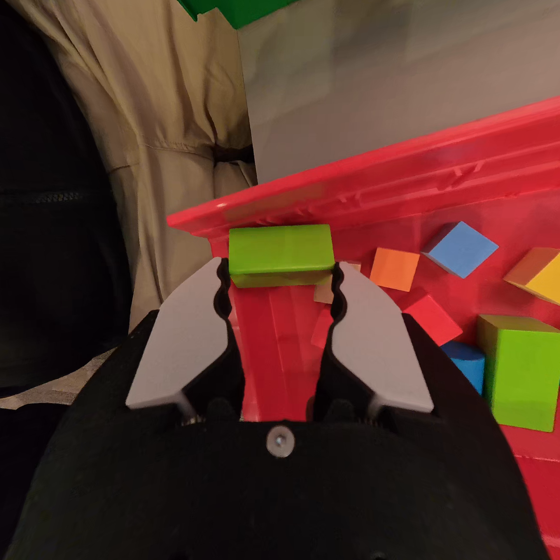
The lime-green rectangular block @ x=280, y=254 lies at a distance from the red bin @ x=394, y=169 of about 2.7 inches.
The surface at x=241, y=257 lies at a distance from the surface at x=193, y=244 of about 5.5 inches.
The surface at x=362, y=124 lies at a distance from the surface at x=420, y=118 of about 1.5 inches.
